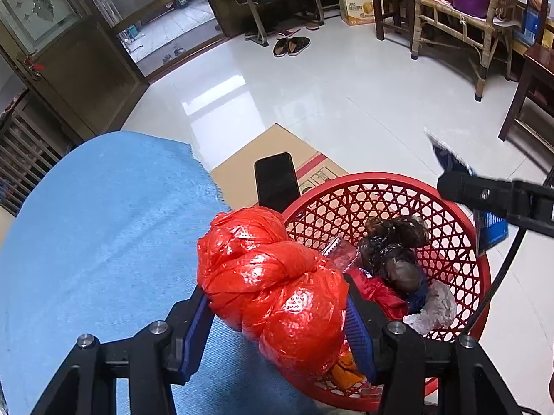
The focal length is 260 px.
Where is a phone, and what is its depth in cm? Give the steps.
Location: (276, 180)
Edge pixels: (256, 187), (297, 180)
Size in pixels = sqrt((297 - 256)^2 + (187 - 180)^2) = 42 px
Physical size ≈ 7.3 cm
Distance = focal length * physical size / size in pixels = 260 * 7.3 / 42 = 45.2 cm
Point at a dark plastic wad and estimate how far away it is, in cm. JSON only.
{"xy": [392, 250], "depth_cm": 25.4}
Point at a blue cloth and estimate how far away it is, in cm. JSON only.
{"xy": [107, 227], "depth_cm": 27.5}
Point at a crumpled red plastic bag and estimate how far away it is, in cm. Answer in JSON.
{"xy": [274, 286], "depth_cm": 8.9}
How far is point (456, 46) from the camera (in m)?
0.954
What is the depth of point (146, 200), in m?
0.273
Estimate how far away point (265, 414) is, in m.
0.149
